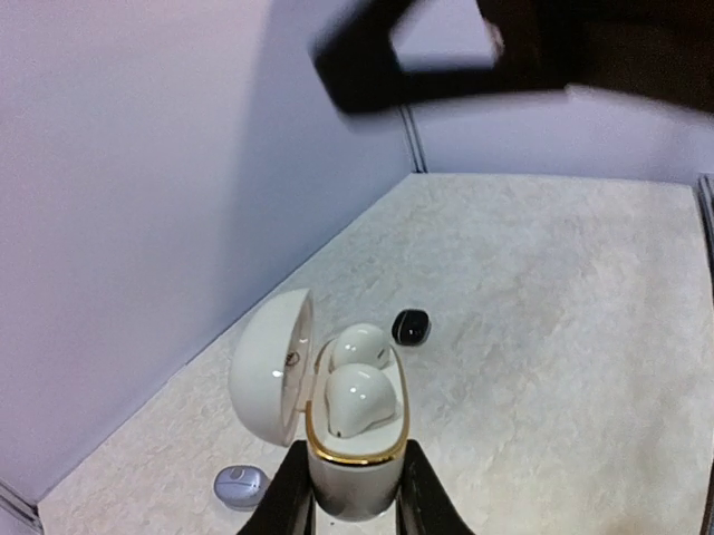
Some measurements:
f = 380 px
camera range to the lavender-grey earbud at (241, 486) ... 337mm
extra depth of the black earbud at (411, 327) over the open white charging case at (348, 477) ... 412mm
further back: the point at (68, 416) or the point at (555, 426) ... The point at (68, 416)
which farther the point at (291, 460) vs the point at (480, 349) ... The point at (480, 349)
